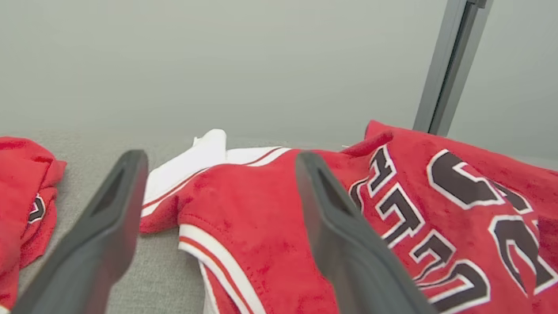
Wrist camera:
From the viewpoint of this photo, the spot at pixel x=339, y=81 is 67.5 cm away.
In camera coordinates, the spot at pixel x=218, y=271 has a depth of 21.3 cm.
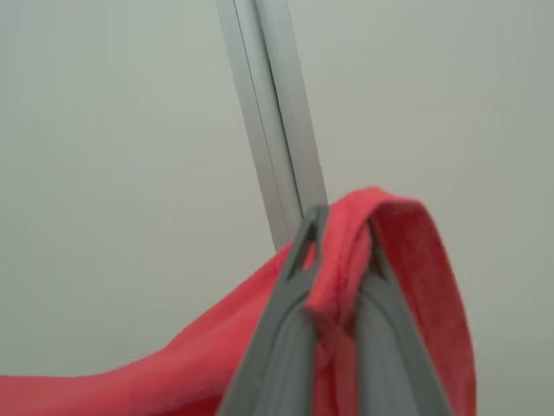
From the viewpoint of this photo, the spot at pixel x=117, y=106 is 47.8 cm away.
In camera coordinates, the spot at pixel x=467, y=169 has a depth of 36.9 cm.
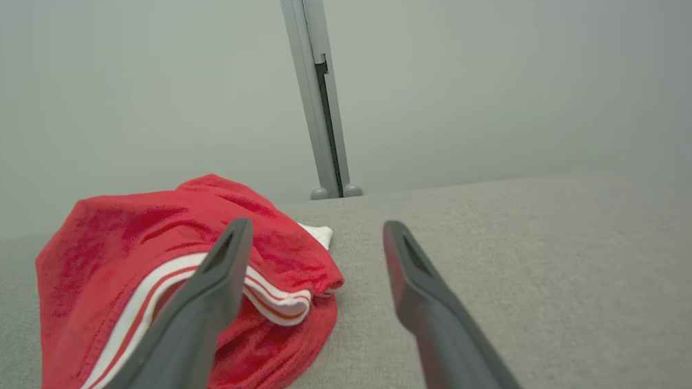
From the viewpoint of this photo, the spot at pixel x=530, y=381 is 17.7 cm away.
In camera coordinates, the spot at pixel x=460, y=44 has a depth of 56.7 cm.
